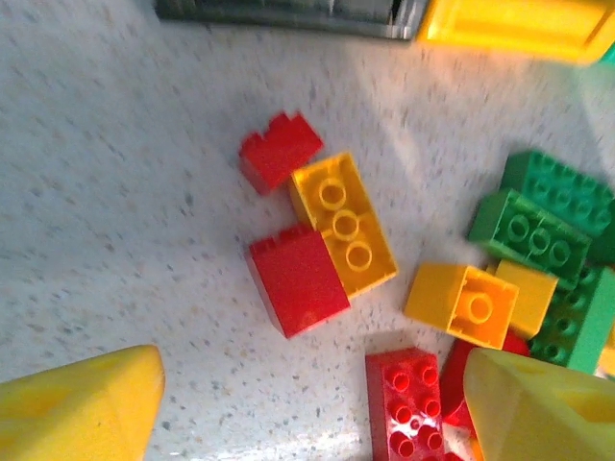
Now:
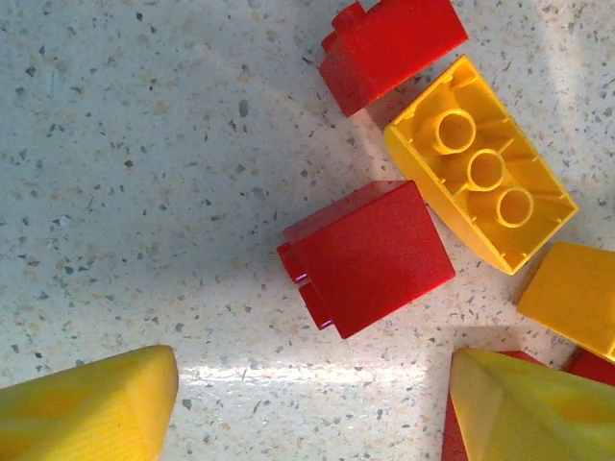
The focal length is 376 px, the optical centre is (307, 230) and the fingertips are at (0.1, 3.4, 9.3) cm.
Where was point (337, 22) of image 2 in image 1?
[244, 144]
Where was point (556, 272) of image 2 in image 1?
[425, 283]
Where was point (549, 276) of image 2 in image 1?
[420, 287]
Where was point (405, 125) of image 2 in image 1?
[304, 188]
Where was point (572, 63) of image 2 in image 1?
[408, 146]
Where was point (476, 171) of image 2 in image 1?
[338, 225]
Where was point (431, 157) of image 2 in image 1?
[318, 211]
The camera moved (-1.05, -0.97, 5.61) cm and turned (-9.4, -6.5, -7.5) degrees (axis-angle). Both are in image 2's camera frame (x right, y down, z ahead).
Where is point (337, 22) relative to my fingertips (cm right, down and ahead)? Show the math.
Match in image 1: (244, 144)
Lens distortion: small
Corrected for the turn = (244, 144) rotated by (9.4, 6.5, 7.5) degrees = (301, 72)
Shift in y = 72 - 22 = 50 px
Pixels from centre = 72 - 230 = -158 px
Depth = (focal length × move down - pixels from centre × move ahead) / shift = (376 × (-0.97) - (-158) × 5.61) / 50 = (-364.72 - (-886.38)) / 50 = 521.66 / 50 = 10.4 cm
Right of the camera = (x - centre x) × depth / focal length = (337 - 307) × 10.4 / 376 = 0.8 cm
Down from the camera = (y - centre y) × depth / focal length = (22 - 230) × 10.4 / 376 = -5.8 cm
From the fingertips = (right, down, depth) - fingertips = (0.8, -5.8, 10.4) - (0.1, 3.4, 9.3) = (0.7, -9.2, 1.1) cm
Is that point where the fingertips would close? no
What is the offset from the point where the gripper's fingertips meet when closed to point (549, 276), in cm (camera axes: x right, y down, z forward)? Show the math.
Match in image 1: (420, 287)
Lens distortion: small
Corrected for the turn = (420, 287) rotated by (9.4, 6.5, 7.5) degrees = (462, 243)
Shift in x = 462 - 549 = -87 px
Pixels from centre = 462 - 307 = 155 px
Depth = (focal length × move right - pixels from centre × move ahead) / shift = (376 × (-1.05) - 155 × 5.61) / (-87) = (-394.8 - 869.55) / (-87) = -1264.35 / (-87) = 14.5 cm
Right of the camera ≈ 9.5 cm
Down from the camera ≈ 1.8 cm
From the fingertips = (right, down, depth) - fingertips = (9.5, 1.8, 14.5) - (0.1, 3.4, 9.3) = (9.4, -1.6, 5.2) cm
Is that point where the fingertips would close? no
